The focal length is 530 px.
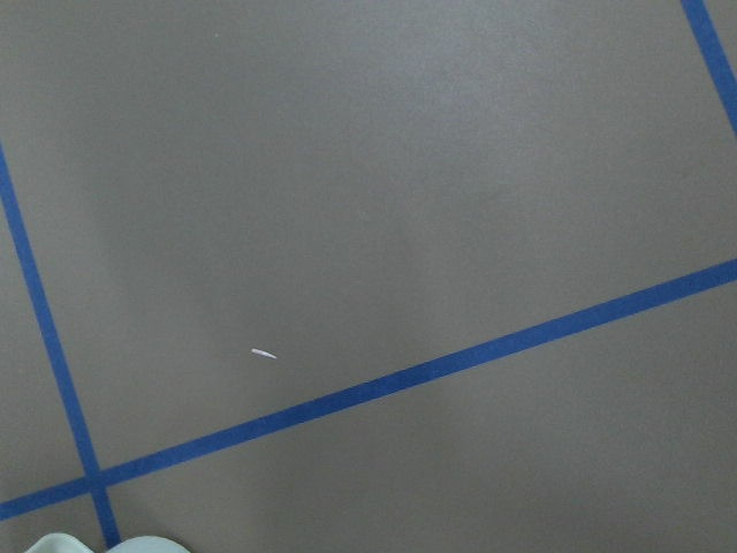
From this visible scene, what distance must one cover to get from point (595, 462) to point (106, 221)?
301 millimetres

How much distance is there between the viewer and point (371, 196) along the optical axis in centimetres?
29.0

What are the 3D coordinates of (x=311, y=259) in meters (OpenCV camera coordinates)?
(-0.032, -0.008, 0.294)

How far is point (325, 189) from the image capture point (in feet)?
0.966

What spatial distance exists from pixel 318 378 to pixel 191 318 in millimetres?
81

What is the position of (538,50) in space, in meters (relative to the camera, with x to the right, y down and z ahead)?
(0.088, -0.118, 0.279)

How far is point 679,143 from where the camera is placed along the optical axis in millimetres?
266

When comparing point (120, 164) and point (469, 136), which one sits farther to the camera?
point (120, 164)

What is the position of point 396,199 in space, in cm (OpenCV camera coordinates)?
(1.4, -4.1, 28.8)

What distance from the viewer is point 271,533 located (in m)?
0.292

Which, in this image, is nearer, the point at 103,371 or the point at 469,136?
the point at 469,136

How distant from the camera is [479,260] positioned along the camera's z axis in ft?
0.918

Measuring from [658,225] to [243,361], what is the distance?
0.229 meters

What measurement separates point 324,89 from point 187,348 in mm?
165

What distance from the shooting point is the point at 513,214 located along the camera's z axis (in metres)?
0.278

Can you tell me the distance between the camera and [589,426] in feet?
0.882

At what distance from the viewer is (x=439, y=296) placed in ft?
0.927

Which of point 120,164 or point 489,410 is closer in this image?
point 489,410

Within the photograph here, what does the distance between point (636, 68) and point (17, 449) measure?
0.409 m

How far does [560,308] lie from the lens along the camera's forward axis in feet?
0.895

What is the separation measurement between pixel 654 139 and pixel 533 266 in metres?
0.087
